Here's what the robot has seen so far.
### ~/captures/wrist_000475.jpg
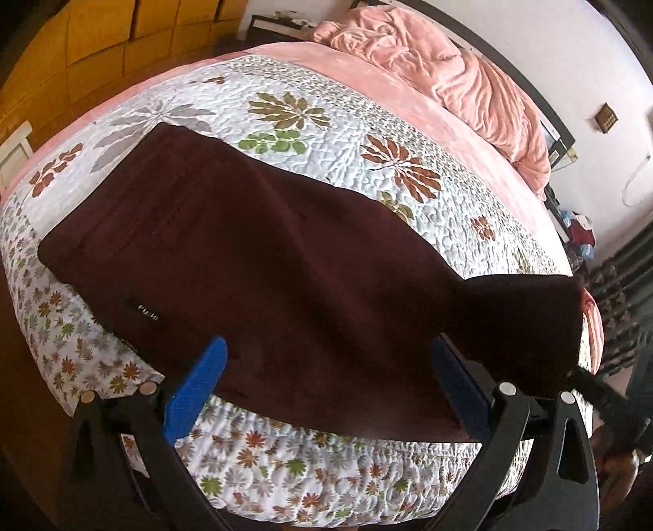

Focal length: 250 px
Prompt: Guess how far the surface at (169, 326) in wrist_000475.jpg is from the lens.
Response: It's 14.2 centimetres away.

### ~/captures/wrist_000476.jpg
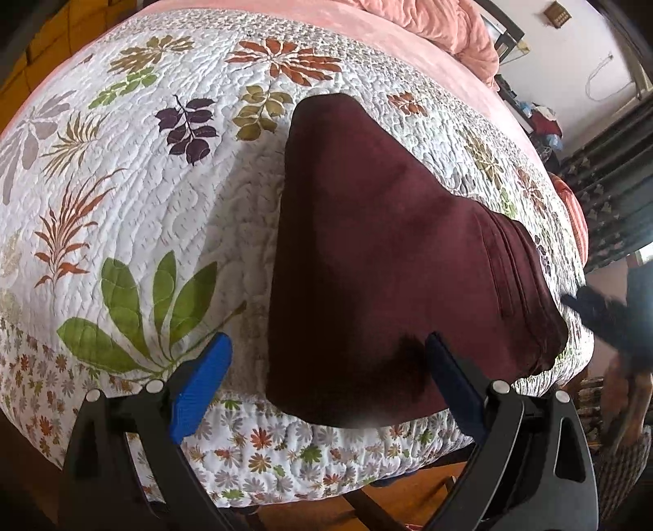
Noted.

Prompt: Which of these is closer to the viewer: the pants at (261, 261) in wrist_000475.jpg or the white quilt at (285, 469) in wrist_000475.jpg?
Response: The closer one is the white quilt.

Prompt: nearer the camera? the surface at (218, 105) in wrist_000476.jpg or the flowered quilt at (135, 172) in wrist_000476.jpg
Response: That would be the flowered quilt at (135, 172) in wrist_000476.jpg.

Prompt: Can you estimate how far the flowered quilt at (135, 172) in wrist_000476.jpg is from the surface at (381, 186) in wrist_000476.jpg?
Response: Roughly 19.4 centimetres in a straight line.

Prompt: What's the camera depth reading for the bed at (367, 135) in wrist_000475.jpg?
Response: 39.8 centimetres.

